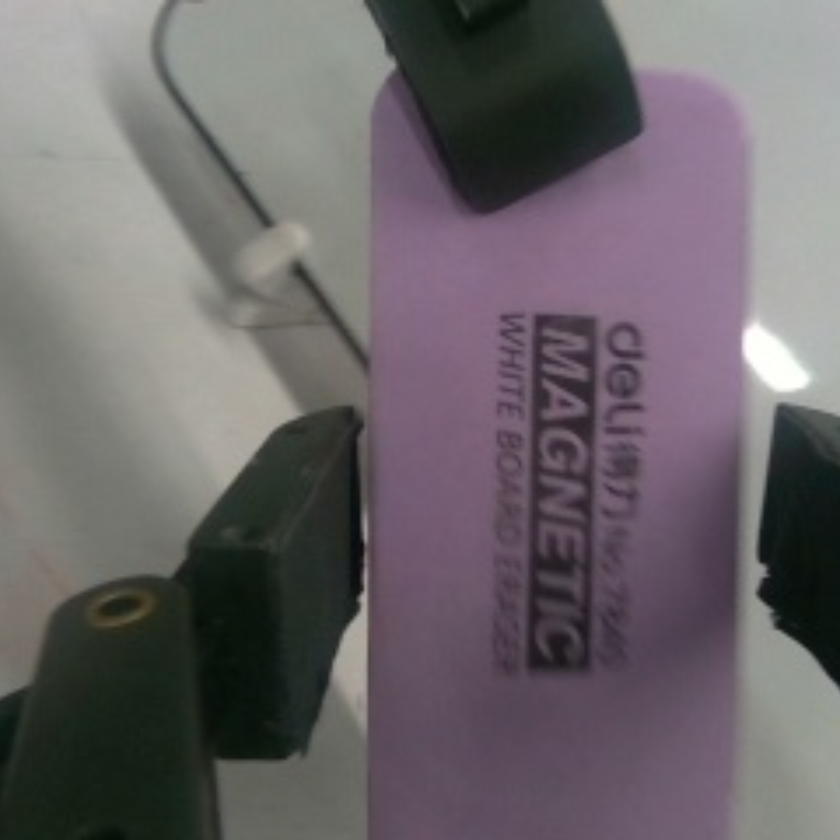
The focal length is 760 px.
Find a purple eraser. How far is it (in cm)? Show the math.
Pixel: (554, 414)
Edge pixels: (372, 456), (740, 456)
Size in the image = 740 - 372 = 368 px
True size ≈ 4.3 cm
Distance from the camera = focal length × true size / size in the image = 760 × 4.3 / 368 = 8.9 cm
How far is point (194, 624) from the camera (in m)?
0.07
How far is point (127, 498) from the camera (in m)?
0.18
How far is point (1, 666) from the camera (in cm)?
14.3
